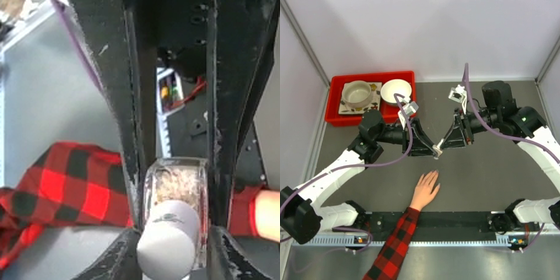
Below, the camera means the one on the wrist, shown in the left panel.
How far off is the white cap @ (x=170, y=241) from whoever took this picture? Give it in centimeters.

About 12.3 centimeters.

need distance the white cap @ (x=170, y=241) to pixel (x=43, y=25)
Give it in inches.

I get 32.6 inches.

